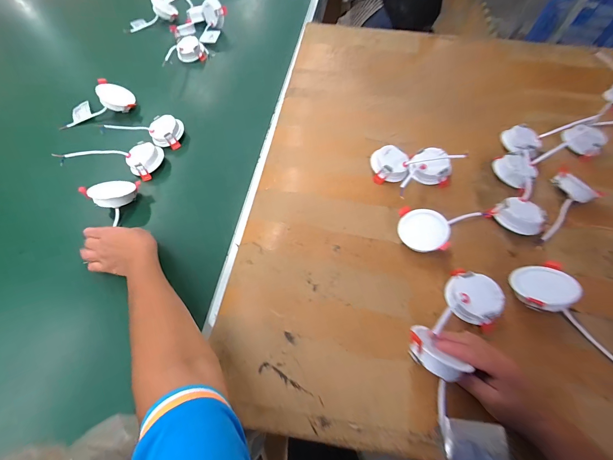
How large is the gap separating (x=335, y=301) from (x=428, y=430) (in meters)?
0.184

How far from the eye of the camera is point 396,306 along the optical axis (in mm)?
401

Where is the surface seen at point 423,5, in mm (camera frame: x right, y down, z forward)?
(408, -782, 954)

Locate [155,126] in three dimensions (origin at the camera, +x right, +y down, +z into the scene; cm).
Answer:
(-32.0, -21.9, 57.8)

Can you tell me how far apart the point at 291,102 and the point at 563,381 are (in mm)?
683

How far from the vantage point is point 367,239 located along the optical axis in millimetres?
457

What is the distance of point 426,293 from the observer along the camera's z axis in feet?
1.355

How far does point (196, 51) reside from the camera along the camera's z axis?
72.5 centimetres

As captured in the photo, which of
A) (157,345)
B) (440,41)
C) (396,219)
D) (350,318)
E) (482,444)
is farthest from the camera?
(440,41)

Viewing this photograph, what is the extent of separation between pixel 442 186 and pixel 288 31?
2.940 ft

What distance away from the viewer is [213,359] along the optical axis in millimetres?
284

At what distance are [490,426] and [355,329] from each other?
0.572 ft

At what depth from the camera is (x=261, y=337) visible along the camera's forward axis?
378mm

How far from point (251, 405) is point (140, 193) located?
42.8cm

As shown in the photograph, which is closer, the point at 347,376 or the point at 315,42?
the point at 347,376

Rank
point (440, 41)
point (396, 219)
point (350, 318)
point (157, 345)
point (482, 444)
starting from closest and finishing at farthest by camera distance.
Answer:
point (157, 345) → point (482, 444) → point (350, 318) → point (396, 219) → point (440, 41)

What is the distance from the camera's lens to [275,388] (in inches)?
13.66

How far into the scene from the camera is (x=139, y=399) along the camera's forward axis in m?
0.229

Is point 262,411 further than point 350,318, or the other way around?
point 350,318

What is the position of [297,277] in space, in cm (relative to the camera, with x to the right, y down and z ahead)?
(-1.4, 7.3, 41.9)

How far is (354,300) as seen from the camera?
40.5 cm

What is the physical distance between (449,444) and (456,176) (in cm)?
41.9
